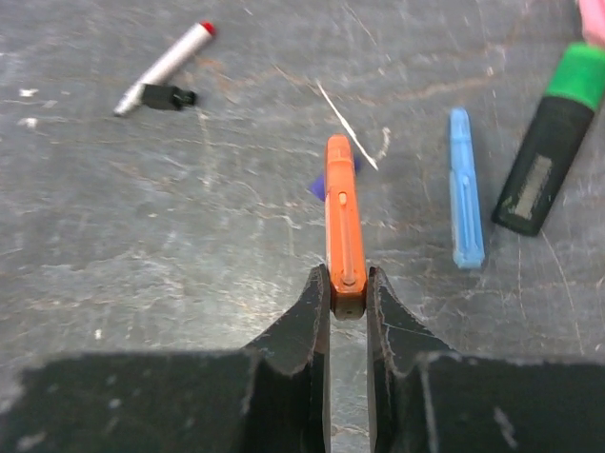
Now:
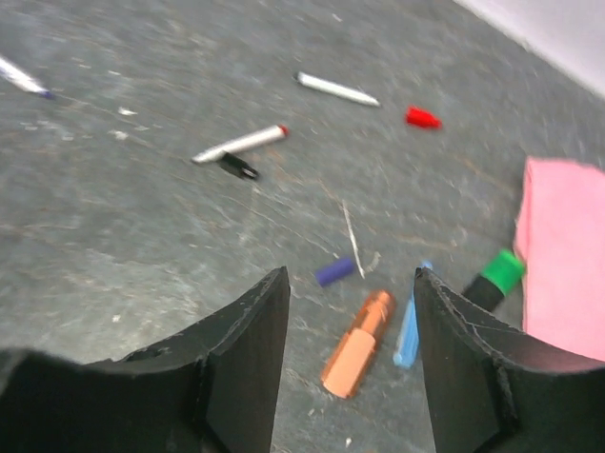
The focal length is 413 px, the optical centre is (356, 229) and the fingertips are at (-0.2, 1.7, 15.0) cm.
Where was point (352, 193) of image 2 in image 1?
[324, 66]
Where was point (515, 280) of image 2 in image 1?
out of view
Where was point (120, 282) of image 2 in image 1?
[88, 290]
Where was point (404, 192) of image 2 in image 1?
[395, 33]
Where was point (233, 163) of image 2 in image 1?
[163, 95]
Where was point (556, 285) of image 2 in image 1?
out of view
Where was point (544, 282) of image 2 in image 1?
out of view
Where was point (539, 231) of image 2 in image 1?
out of view
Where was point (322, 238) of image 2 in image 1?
[305, 140]
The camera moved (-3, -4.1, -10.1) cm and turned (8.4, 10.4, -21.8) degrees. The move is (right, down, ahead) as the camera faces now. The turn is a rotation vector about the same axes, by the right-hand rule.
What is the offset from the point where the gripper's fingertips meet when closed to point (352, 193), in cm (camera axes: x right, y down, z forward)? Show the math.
Same point in image 1: (324, 66)
Lens distortion: small
Corrected for the turn = (324, 66) rotated by (-8.4, -10.4, 21.8) degrees = (302, 115)
Disparity in y = 115 - 193 = -78 px
Pixels from centre = 115 - 229 = -114 px
Depth = (focal length * move down - pixels from centre * move ahead) / disparity = (413 * (-4.1) - (-114) * (-10.1)) / (-78) = (-1693.3 - 1151.4) / (-78) = -2844.7 / (-78) = 36.5 cm
Right of the camera = (x - centre x) * depth / focal length = (352 - 356) * 36.5 / 413 = -0.4 cm
Down from the camera = (y - centre y) * depth / focal length = (193 - 229) * 36.5 / 413 = -3.2 cm
Offset = (right, down, depth) - fingertips = (-0.4, -3.2, 36.5) - (-0.2, 1.7, 15.0) = (-0.2, -4.9, 21.5) cm
Between the fingers? no
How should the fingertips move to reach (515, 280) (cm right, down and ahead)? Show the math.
Same point in image 1: out of view, so can't triangulate
Estimated depth ≈ 33.9 cm
Right of the camera = (x - centre x) * depth / focal length = (515 - 356) * 33.9 / 413 = 13.1 cm
Down from the camera = (y - centre y) * depth / focal length = (280 - 229) * 33.9 / 413 = 4.2 cm
Offset = (right, down, depth) - fingertips = (13.1, 4.2, 33.9) - (-0.2, 1.7, 15.0) = (13.3, 2.5, 18.9) cm
Between the fingers? no
